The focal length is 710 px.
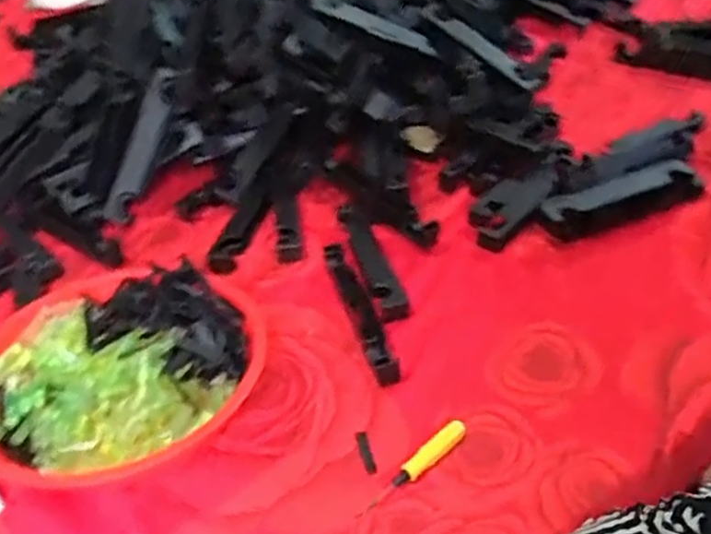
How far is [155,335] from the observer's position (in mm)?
657

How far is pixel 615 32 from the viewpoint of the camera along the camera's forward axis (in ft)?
3.935

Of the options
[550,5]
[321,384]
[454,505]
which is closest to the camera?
[454,505]

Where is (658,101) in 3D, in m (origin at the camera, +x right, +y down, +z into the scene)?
(0.446, -0.242, 1.030)

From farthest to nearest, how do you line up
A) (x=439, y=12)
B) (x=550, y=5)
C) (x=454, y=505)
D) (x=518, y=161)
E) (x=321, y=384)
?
1. (x=550, y=5)
2. (x=439, y=12)
3. (x=518, y=161)
4. (x=321, y=384)
5. (x=454, y=505)

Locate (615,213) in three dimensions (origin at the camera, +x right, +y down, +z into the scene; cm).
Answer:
(30.2, -6.2, 80.8)

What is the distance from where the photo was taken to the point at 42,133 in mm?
932

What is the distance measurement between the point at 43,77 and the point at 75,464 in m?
0.696

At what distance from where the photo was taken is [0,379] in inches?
24.34

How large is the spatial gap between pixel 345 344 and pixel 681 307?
0.343m

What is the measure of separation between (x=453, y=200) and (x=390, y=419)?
33.5cm

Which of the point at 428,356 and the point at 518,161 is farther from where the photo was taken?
the point at 518,161

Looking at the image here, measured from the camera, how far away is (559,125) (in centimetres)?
99.9

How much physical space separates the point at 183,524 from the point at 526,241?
1.551 ft

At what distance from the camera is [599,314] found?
702 mm

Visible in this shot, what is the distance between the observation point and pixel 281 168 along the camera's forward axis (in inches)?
37.67

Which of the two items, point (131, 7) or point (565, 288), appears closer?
point (565, 288)

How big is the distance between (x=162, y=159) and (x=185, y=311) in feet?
1.170

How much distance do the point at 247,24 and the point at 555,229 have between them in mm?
464

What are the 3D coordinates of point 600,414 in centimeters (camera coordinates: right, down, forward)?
(21.8, 13.1, 61.4)

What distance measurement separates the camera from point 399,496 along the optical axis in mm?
568

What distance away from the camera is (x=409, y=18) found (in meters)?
1.015

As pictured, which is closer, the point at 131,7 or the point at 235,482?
the point at 235,482
